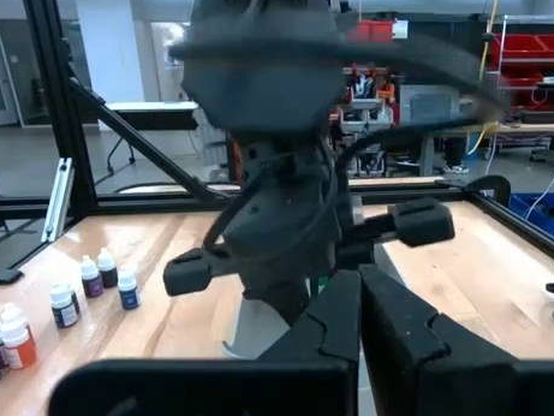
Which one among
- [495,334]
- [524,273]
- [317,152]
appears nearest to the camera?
[317,152]

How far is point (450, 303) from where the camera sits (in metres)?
0.41

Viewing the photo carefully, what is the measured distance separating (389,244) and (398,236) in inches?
14.12

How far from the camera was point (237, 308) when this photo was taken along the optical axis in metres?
0.43

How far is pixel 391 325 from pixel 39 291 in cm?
52.8

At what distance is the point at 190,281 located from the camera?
0.25 m

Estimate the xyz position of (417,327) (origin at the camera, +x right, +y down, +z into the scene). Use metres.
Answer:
(0.024, 0.021, 0.065)

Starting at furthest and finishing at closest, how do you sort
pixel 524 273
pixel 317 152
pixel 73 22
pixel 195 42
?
pixel 73 22, pixel 524 273, pixel 317 152, pixel 195 42

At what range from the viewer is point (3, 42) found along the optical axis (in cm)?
449.0

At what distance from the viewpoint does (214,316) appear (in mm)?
420

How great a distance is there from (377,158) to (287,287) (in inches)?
83.39

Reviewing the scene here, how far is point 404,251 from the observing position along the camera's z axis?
53.6 centimetres

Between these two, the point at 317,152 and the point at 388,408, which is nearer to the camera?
the point at 388,408

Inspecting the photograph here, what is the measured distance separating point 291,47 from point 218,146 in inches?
104.10

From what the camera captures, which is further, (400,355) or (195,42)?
(195,42)

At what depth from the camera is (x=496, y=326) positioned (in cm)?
36.8

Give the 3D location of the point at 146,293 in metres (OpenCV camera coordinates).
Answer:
(-0.152, 0.101, 0.475)

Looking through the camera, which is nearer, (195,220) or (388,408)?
(388,408)

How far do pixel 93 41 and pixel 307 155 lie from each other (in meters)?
5.11

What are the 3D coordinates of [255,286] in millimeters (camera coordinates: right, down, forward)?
(-12, 48, 242)

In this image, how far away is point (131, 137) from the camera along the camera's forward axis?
697 millimetres

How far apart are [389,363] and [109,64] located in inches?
204.16

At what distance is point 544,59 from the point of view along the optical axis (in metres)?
3.58
